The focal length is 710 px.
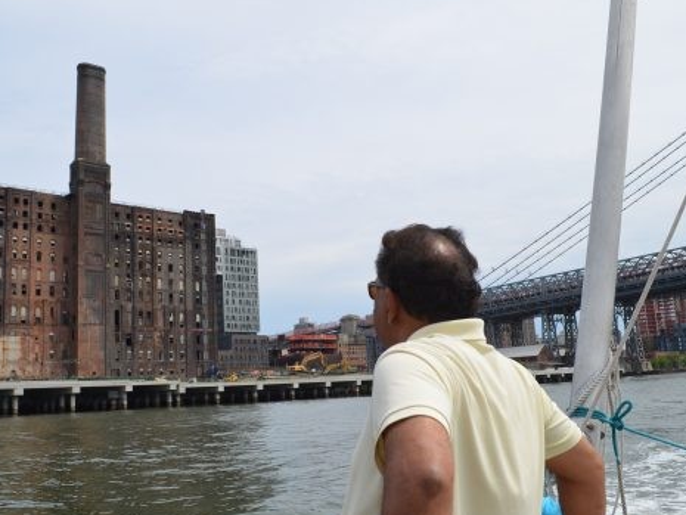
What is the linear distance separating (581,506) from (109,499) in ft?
40.9

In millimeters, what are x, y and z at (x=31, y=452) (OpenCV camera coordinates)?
(-10004, 6265, 22569)

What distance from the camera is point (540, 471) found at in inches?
71.8

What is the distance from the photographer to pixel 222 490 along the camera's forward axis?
14.0 metres

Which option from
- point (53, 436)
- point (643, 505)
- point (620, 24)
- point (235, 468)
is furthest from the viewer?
point (53, 436)

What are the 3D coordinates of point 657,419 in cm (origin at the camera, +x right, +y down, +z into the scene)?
(1156, 598, 2671)

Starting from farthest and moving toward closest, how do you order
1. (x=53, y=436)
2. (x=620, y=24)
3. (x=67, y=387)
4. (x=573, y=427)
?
(x=67, y=387) > (x=53, y=436) > (x=620, y=24) > (x=573, y=427)

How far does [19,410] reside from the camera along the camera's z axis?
181 ft

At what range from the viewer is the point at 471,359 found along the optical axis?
5.39 feet

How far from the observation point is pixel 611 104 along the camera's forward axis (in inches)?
169

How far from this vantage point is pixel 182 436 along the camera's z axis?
28627 mm

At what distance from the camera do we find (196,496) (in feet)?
43.5

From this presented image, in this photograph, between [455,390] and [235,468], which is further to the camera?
[235,468]

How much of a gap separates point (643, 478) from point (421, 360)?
1386cm

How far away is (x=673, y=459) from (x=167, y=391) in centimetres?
5364

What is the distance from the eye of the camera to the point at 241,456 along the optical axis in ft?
66.7

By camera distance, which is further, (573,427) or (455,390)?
(573,427)

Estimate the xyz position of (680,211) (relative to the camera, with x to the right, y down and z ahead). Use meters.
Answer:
(1.76, -0.24, 3.79)

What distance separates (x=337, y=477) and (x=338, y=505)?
3496mm

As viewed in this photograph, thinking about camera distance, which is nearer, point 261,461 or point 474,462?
point 474,462

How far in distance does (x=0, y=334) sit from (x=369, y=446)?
86173mm

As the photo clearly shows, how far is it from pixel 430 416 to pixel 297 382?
76854mm

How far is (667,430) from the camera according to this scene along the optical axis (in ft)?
73.7
